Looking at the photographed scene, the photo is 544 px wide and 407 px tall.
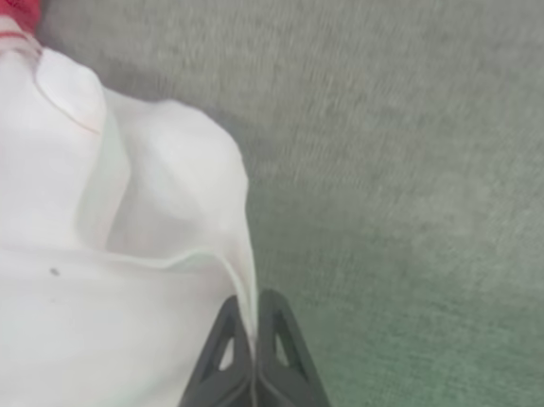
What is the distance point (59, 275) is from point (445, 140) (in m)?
0.116

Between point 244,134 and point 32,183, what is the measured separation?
6.3 cm

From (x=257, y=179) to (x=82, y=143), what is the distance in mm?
51

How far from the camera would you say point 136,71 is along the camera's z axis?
0.151 meters

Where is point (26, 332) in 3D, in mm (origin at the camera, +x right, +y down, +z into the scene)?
(-70, 37, 130)

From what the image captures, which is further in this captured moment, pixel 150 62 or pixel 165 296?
pixel 150 62

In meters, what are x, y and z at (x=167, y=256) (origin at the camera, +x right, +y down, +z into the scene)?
(-0.028, 0.015, 0.126)

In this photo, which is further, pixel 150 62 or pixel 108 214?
pixel 150 62

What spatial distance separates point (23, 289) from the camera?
5.12 inches

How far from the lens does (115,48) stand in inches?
6.02

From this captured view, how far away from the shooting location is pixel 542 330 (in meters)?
0.130

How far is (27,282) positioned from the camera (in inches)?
5.11

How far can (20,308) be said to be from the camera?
0.130m

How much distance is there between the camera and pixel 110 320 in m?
0.127

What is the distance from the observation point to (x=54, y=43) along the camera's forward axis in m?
0.156

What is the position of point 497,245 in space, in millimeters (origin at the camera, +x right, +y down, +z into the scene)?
(62, 12, 134)

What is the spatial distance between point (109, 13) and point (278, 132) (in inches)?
2.75

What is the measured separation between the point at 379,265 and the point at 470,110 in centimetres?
5.2

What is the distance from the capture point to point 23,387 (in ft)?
0.428

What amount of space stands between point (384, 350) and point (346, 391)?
16 mm
